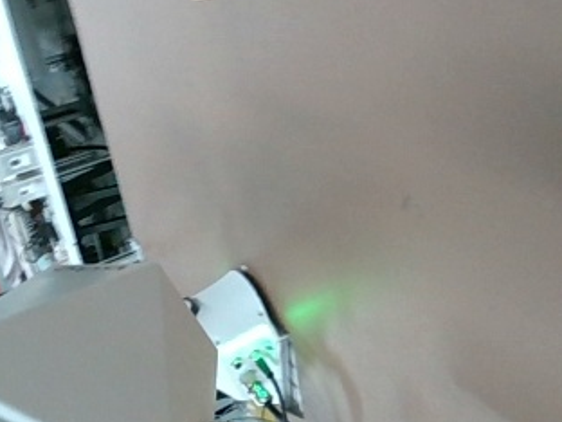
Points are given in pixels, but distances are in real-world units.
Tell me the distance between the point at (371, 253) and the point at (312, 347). ~11.1 inches
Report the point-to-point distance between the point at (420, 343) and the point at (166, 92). ~25.3 inches
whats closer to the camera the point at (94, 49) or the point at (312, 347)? the point at (312, 347)
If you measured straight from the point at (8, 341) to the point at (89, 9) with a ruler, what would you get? ~54.6 inches
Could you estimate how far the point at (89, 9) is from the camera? ~56.1 inches
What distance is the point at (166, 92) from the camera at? ~45.6 inches
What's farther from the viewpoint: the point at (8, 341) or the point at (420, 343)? the point at (420, 343)
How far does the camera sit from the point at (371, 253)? ~29.3 inches
